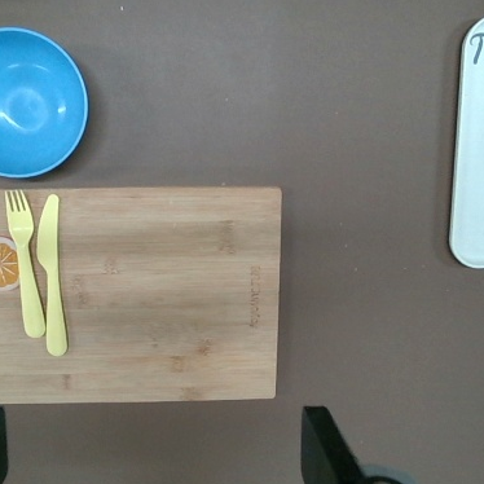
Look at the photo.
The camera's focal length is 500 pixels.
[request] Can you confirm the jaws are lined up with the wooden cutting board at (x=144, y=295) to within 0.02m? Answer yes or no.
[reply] no
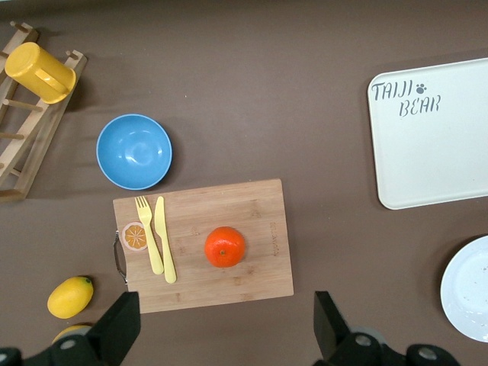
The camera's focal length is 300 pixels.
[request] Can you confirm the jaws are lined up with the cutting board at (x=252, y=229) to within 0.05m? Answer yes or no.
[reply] no
